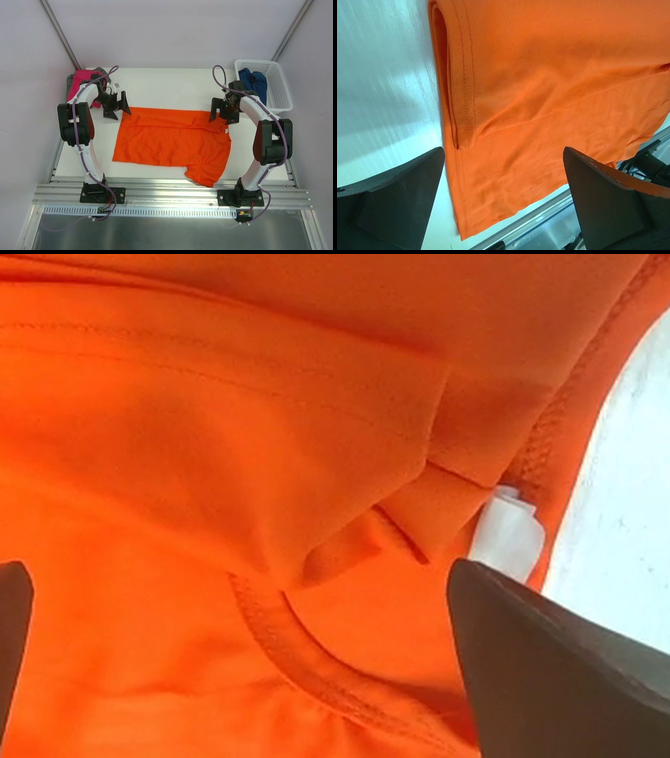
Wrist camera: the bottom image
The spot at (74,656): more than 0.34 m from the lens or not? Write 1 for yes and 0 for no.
0
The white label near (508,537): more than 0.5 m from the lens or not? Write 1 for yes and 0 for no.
0
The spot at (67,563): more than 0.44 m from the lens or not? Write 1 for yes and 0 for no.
0
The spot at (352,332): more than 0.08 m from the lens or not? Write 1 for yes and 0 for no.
1
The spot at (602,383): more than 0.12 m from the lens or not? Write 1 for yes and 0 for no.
1
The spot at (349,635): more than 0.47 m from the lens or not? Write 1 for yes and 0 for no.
0
